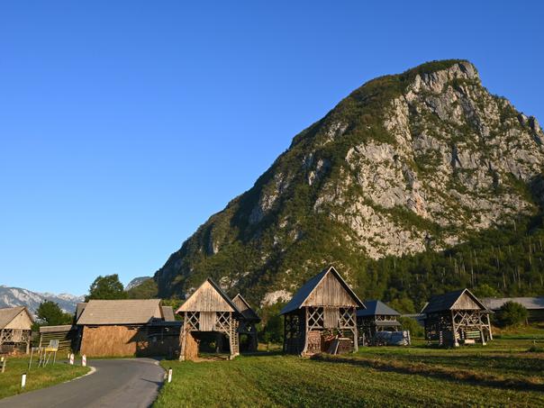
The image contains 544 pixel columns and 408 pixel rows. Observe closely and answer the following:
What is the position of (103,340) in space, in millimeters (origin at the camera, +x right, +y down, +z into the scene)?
(-21111, 17171, 58287)

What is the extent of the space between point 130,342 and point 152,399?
4204 cm

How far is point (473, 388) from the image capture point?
1782cm

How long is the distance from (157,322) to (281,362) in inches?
1102

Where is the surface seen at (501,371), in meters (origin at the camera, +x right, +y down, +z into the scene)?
(10.95, 8.02, 22.07)

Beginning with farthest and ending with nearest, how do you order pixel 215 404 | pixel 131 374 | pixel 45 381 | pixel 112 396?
1. pixel 131 374
2. pixel 45 381
3. pixel 112 396
4. pixel 215 404

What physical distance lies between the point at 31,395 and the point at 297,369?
1485cm

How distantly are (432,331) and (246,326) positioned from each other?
29.5 metres

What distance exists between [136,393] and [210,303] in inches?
1053

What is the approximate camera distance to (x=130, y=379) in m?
27.8

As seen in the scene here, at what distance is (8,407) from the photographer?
1816cm

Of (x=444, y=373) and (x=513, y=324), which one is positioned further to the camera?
(x=513, y=324)

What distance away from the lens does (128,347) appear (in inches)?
2297

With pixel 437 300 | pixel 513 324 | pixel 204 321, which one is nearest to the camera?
pixel 204 321

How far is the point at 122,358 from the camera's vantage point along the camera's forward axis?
55.4m

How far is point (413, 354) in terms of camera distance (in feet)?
125

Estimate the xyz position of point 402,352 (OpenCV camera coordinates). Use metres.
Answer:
(11.23, 12.85, 39.94)

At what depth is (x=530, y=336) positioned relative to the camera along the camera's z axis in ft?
185

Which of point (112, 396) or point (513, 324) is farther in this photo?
point (513, 324)

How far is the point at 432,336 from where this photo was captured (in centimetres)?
6508

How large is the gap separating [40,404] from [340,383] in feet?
41.6

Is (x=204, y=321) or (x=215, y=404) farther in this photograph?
(x=204, y=321)

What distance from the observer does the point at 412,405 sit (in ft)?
48.1
